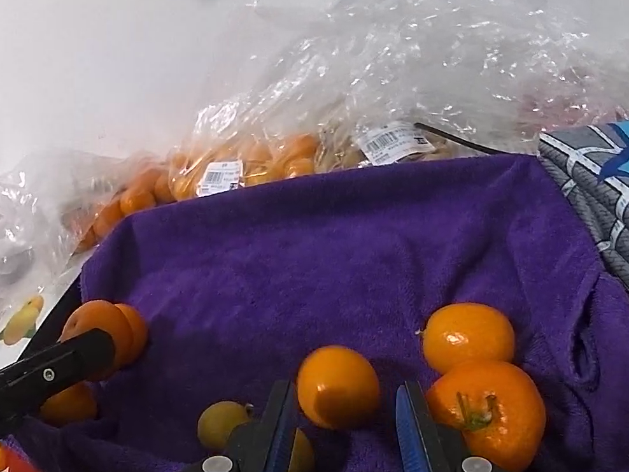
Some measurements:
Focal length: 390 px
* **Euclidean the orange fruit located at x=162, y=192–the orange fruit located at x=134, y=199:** 33 millimeters
